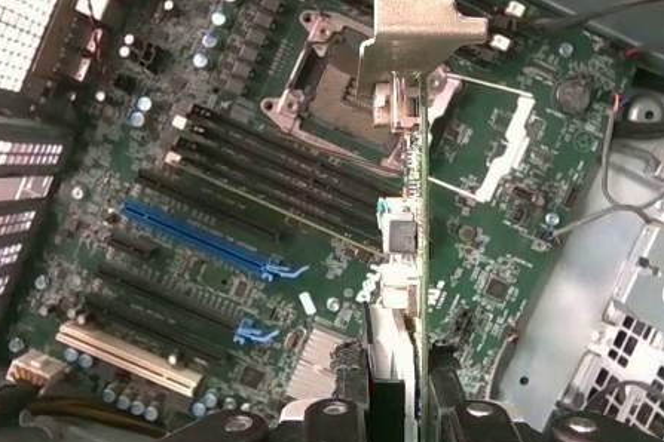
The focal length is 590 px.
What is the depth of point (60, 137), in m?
0.324
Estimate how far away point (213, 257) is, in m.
0.348
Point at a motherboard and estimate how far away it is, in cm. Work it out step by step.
Pixel: (204, 275)
Edge pixels: (81, 90), (531, 299)
Apparent size = √((531 - 81)² + (299 - 90)²) = 496 px
Real size ≈ 29.3 cm
Distance = focal length · real size / apparent size = 590 · 29.3 / 496 = 34.9 cm
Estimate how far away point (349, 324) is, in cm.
35.2
